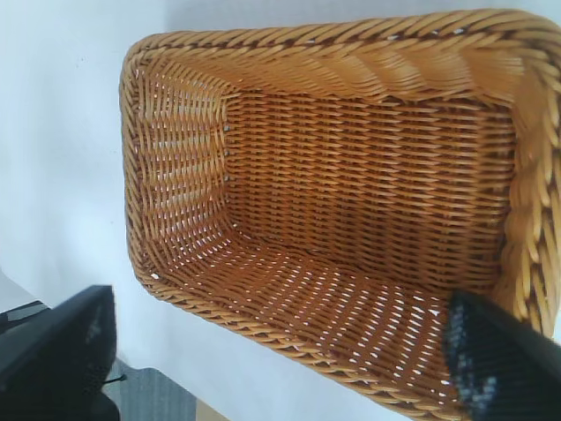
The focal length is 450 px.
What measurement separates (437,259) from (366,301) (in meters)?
0.053

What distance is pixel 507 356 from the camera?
0.094 meters

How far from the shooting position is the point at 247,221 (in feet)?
1.247

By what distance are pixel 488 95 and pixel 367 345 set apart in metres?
0.156

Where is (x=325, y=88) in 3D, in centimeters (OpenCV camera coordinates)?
(3.0, -8.0, 29.6)

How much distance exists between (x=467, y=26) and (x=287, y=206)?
0.652 ft

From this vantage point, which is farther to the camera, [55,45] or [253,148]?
[55,45]

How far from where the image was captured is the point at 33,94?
1.883 feet

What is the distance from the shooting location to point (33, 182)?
0.609 m

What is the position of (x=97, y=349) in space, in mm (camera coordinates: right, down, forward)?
(-44, 33, 110)

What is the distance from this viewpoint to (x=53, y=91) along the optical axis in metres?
0.545

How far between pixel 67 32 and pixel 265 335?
0.422m

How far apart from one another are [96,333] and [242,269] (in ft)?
0.787

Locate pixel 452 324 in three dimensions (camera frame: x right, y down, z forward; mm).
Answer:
(45, 29, 118)

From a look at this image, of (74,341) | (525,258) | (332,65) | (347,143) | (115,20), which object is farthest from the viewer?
(115,20)

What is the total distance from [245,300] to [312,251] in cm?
6.7

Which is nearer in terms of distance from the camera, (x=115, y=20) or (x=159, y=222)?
(x=159, y=222)

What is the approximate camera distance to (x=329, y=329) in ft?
0.910

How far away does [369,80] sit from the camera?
26.1 cm

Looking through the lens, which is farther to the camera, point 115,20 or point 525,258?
point 115,20

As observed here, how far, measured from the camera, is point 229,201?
0.388 m

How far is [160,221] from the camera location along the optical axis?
0.352 meters

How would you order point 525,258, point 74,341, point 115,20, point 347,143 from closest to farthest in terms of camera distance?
point 74,341 < point 525,258 < point 347,143 < point 115,20
